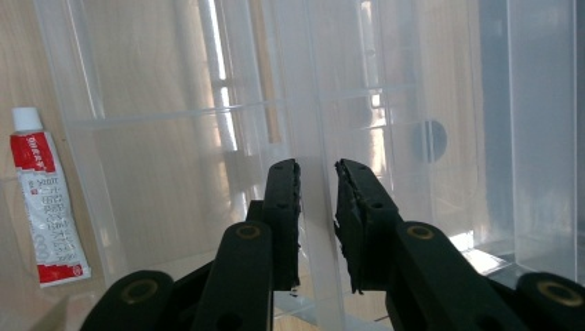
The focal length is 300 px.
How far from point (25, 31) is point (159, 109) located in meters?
0.102

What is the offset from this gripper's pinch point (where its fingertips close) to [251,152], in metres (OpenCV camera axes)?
(-0.045, -0.018, 0.161)

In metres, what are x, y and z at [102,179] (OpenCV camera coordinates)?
(-0.151, 0.012, 0.237)

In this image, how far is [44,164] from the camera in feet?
0.677

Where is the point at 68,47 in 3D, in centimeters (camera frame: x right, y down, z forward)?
(-16.8, -8.8, 22.4)

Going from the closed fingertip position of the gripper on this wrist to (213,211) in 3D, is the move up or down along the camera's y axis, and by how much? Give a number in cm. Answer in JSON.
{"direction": "down", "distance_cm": 3.5}

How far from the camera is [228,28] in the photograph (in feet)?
0.843

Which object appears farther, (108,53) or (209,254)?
(209,254)

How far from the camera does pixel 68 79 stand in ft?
0.740

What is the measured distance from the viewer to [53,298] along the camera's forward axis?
23.5 cm

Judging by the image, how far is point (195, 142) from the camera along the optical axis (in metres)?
0.258

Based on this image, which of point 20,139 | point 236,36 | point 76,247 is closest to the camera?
point 20,139

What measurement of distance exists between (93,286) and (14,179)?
10.0cm

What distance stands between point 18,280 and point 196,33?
0.237 m

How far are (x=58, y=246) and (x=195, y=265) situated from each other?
10.2cm

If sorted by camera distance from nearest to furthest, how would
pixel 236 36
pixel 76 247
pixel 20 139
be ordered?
1. pixel 20 139
2. pixel 76 247
3. pixel 236 36

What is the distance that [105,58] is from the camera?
23.1 centimetres

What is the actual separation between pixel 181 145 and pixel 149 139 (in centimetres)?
2.5

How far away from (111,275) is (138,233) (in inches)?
1.56

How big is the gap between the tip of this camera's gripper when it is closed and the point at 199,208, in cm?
17.9

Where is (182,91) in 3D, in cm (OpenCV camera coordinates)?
(-9.2, -6.2, 25.1)

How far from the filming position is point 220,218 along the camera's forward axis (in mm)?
270

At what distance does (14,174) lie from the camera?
0.722 ft

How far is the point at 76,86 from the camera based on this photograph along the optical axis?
0.227m

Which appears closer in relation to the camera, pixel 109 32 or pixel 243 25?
pixel 109 32

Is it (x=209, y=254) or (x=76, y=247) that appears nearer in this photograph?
(x=76, y=247)
